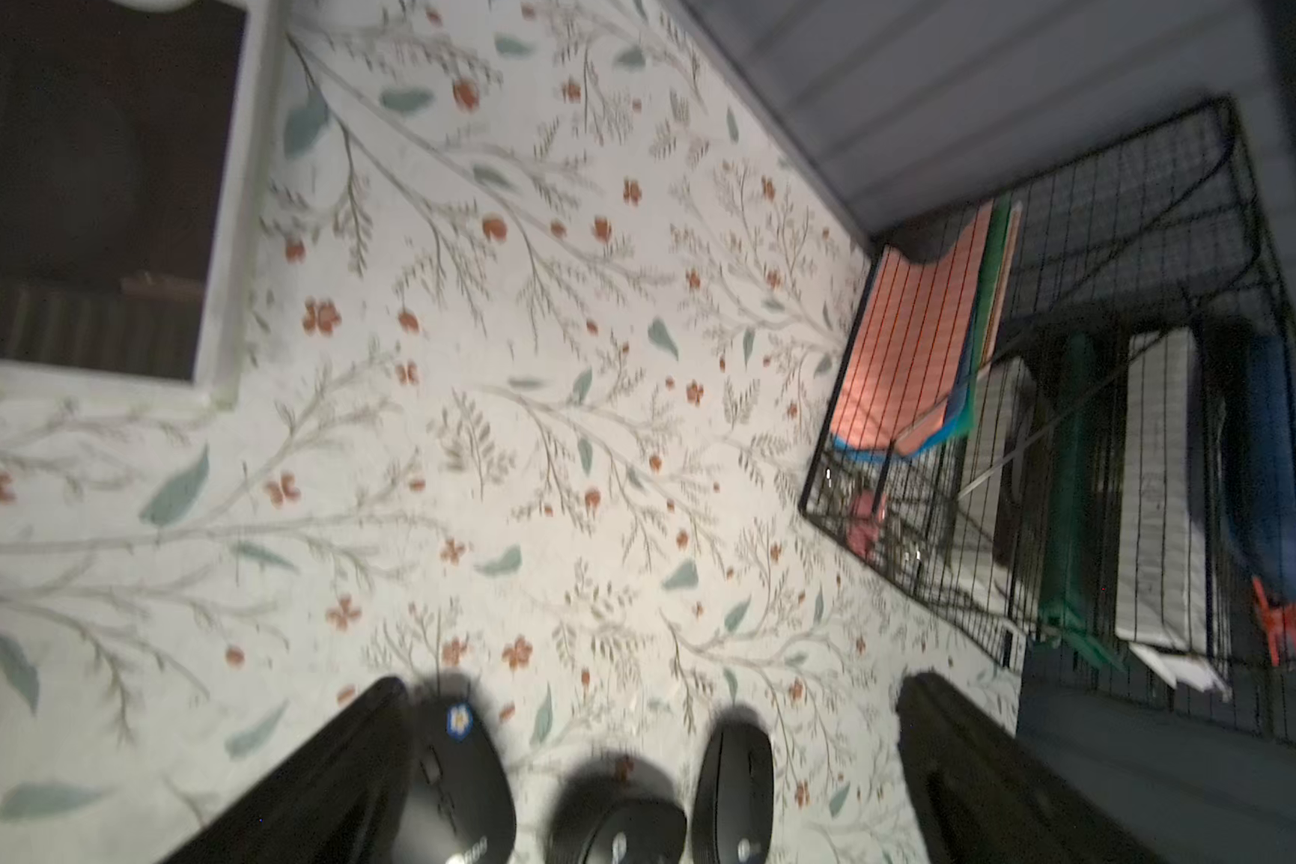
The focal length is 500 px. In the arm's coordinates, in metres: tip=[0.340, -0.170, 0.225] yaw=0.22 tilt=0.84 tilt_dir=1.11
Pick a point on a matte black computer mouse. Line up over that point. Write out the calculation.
Matte black computer mouse: pixel (615, 824)
Going straight down, the gripper lands at: (423, 567)
Offset right in the image ≈ 0.104 m
Offset up in the image ≈ -0.138 m
Image right, in the arm's axes = (cos(yaw), sin(yaw)) = (cos(0.22), sin(0.22)) = (0.976, 0.218)
Image up, in the arm's axes = (-sin(yaw), cos(yaw)) = (-0.218, 0.976)
Move = offset right × image right + offset up × image up = 0.104 × (0.976, 0.218) + (-0.138) × (-0.218, 0.976) = (0.132, -0.112) m
New position = tip + move = (0.340, -0.170) + (0.132, -0.112) = (0.472, -0.282) m
Distance to move = √(0.132² + (-0.112)²) = 0.173 m
Lined up to begin with (within 0.02 m)? 0.173 ≥ 0.02, so no
